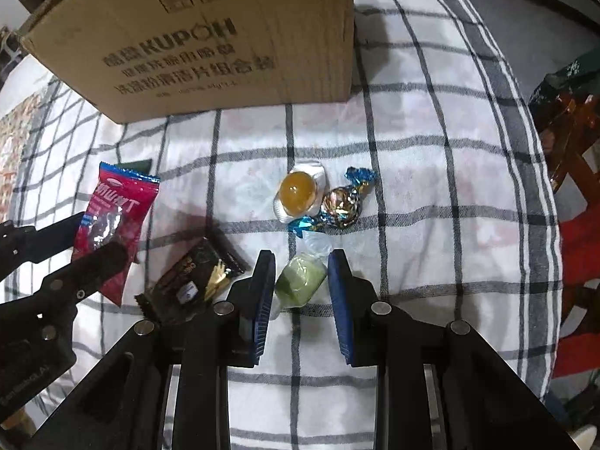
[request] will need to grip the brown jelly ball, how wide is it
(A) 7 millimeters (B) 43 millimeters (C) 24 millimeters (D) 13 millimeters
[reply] C
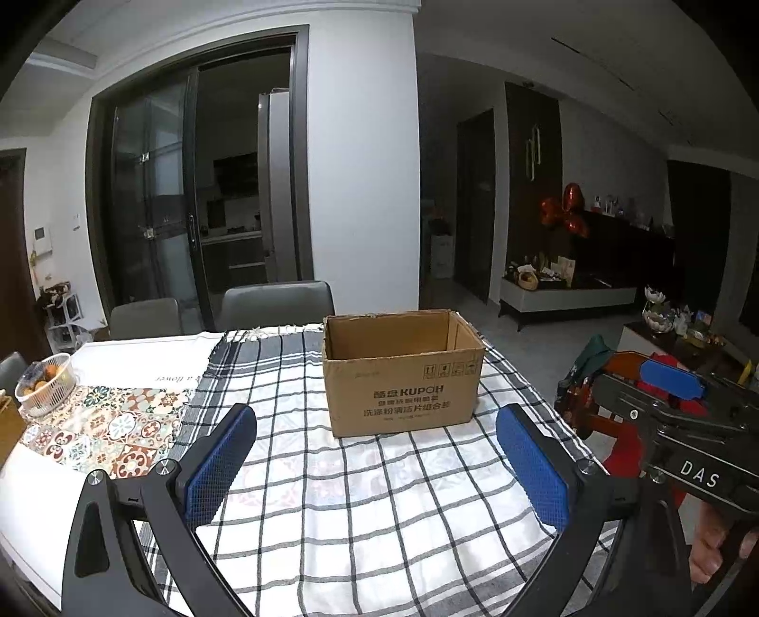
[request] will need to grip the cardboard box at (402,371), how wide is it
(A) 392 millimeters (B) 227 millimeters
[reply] B
